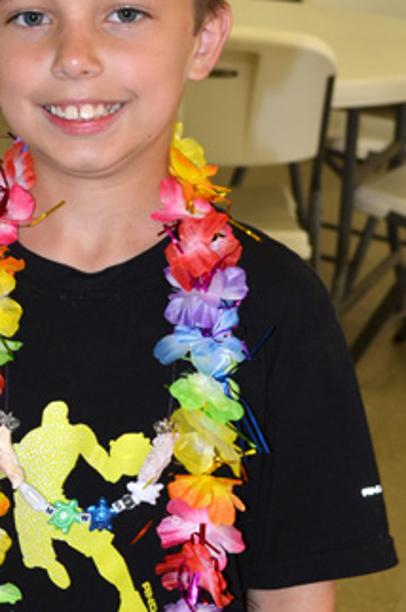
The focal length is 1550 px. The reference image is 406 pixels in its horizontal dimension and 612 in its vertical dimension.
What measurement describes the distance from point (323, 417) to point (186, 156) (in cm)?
26

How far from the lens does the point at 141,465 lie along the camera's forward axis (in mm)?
1091

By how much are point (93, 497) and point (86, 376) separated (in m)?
0.09

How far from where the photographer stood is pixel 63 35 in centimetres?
104

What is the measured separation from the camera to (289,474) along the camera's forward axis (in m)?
1.08

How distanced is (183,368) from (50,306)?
0.34 feet

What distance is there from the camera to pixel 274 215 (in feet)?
10.9

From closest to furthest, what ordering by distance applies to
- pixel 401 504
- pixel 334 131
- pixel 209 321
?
pixel 209 321 → pixel 401 504 → pixel 334 131

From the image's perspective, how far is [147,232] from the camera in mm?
1118

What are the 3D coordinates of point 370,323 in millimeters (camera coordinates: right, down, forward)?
(405, 42, 3762)

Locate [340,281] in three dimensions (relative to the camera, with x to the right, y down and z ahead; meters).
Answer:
(0.33, -0.06, 3.78)

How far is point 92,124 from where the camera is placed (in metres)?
1.05

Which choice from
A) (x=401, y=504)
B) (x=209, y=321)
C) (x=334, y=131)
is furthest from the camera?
(x=334, y=131)

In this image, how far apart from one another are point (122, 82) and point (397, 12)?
3.46 metres

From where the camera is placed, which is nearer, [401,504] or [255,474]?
[255,474]

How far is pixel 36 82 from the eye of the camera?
41.3 inches

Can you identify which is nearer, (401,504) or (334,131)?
(401,504)

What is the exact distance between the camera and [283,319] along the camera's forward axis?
3.57 feet

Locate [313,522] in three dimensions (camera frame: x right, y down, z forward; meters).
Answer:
(0.08, 0.15, 1.08)

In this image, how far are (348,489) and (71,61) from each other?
0.35 m

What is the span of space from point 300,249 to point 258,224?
141mm

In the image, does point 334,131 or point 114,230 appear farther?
point 334,131

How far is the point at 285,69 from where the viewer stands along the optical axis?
3.12 metres
